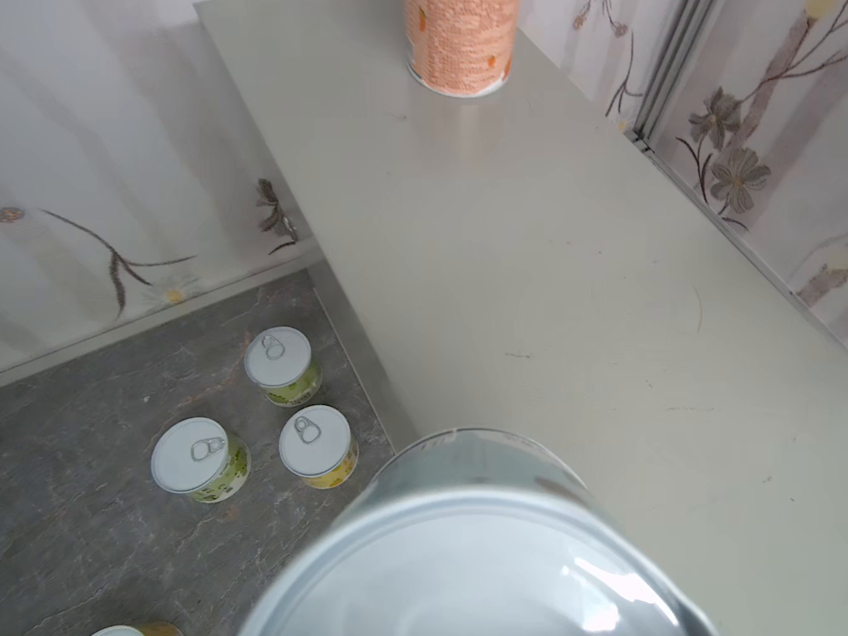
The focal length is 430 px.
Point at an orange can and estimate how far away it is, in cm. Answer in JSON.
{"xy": [460, 11], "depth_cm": 24.4}
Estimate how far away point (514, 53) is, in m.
0.313
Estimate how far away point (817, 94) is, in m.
0.610
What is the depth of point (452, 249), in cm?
23.0
